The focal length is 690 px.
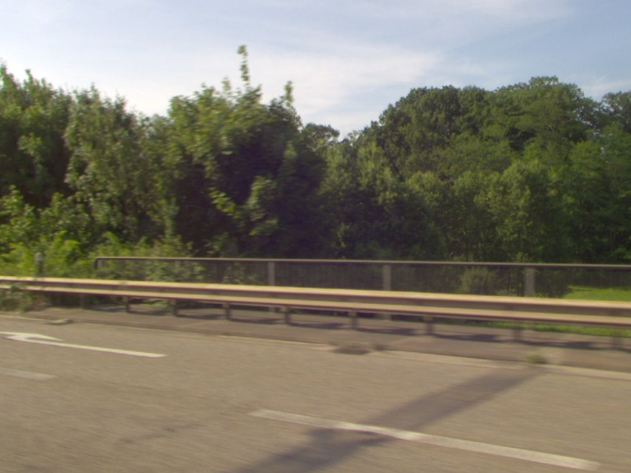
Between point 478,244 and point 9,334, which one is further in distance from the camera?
point 478,244

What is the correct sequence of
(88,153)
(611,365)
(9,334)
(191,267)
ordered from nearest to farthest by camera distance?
1. (611,365)
2. (9,334)
3. (191,267)
4. (88,153)

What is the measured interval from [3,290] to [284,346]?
27.1 ft

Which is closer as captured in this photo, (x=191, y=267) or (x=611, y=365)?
(x=611, y=365)

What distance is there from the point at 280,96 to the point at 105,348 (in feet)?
35.4

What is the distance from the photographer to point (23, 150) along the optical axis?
76.5ft

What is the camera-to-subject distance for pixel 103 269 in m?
15.4

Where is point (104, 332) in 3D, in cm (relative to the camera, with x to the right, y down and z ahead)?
(-361, 158, 1187)

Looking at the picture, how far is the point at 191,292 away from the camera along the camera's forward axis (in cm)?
1258

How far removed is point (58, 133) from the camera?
23102 mm

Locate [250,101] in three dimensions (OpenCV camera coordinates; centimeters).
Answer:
(-179, -358, 1910)

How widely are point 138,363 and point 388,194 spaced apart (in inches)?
1227

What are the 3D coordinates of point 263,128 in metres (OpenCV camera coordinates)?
(-1.35, -2.71, 17.97)

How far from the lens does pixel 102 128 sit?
65.3 ft

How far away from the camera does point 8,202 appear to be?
2131 centimetres

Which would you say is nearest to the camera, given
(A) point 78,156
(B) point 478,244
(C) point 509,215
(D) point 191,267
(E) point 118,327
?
(E) point 118,327

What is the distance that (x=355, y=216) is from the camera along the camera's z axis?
38.7m

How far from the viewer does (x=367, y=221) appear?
40198 millimetres

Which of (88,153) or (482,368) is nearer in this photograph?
(482,368)

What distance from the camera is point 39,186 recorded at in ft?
70.5

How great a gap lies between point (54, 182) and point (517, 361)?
17.3 metres

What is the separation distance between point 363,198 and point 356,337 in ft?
98.1

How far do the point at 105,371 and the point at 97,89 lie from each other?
18.4 meters
